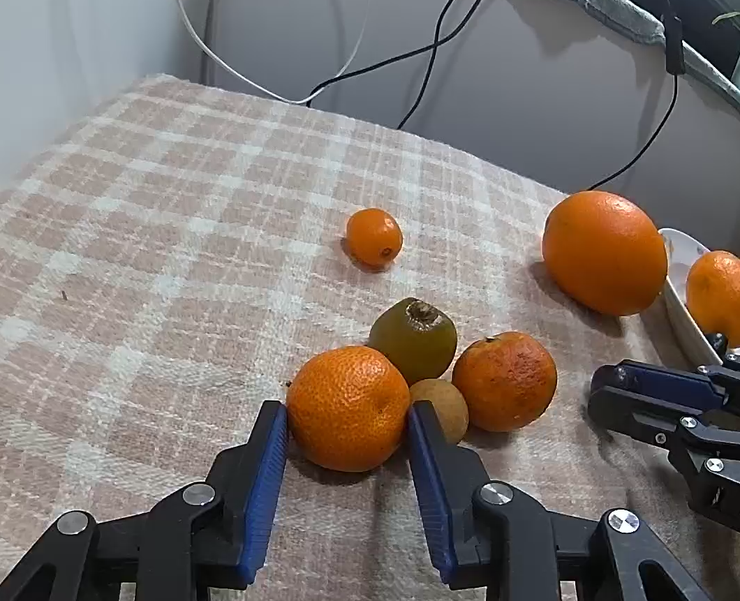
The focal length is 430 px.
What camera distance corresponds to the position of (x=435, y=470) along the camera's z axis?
8.9cm

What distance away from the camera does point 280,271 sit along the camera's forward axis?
0.176 m

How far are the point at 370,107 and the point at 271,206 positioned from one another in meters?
0.303

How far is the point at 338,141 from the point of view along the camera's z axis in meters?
0.266

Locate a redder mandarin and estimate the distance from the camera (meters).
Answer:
(505, 380), 0.135 meters

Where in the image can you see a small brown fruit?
[440, 408]

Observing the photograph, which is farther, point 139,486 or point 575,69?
point 575,69

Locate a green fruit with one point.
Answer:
[414,331]

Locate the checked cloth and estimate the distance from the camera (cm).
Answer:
[161,230], 17.1 cm

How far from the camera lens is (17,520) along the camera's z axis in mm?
78

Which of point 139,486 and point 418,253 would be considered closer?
point 139,486

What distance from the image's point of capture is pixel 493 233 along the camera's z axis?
244 mm

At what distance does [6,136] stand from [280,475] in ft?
0.698

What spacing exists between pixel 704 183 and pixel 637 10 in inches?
10.83

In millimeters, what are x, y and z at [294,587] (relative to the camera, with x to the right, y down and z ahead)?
(-19, 77, 96)

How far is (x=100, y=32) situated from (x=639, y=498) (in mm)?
396

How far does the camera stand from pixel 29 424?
9.8cm

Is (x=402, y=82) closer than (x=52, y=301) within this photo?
No

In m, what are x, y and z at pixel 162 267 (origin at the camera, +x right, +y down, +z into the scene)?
(-0.083, -0.013, 0.158)

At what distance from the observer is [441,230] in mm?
230

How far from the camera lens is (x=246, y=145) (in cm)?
23.7
